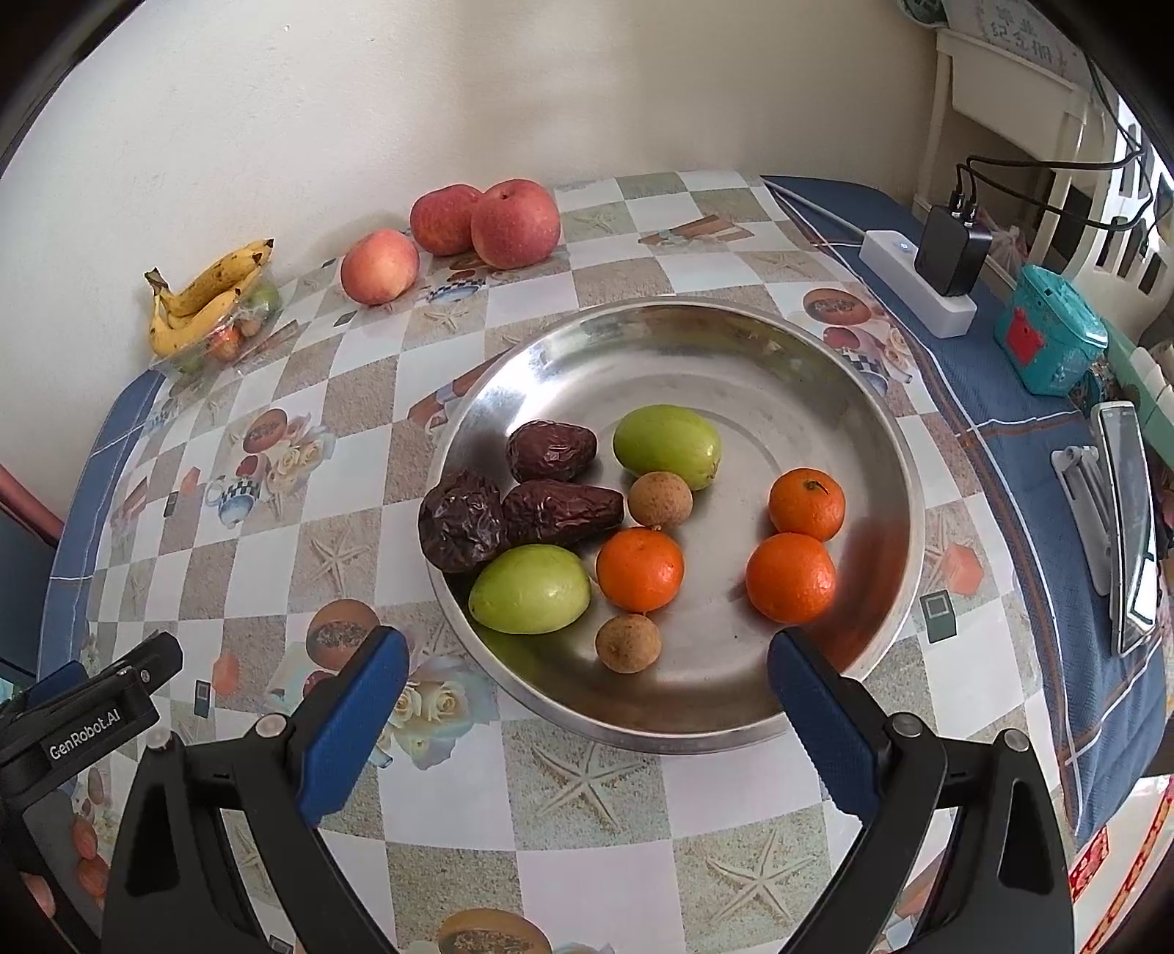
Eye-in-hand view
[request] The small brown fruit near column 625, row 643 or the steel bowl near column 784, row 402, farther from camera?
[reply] The steel bowl is the farther one.
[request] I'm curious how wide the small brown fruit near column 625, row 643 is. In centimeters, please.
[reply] About 2.7cm, judging by the image.
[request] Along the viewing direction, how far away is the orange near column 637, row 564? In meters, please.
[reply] Roughly 0.180m from the viewpoint.
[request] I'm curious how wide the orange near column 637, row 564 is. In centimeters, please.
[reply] Close to 3.6cm.
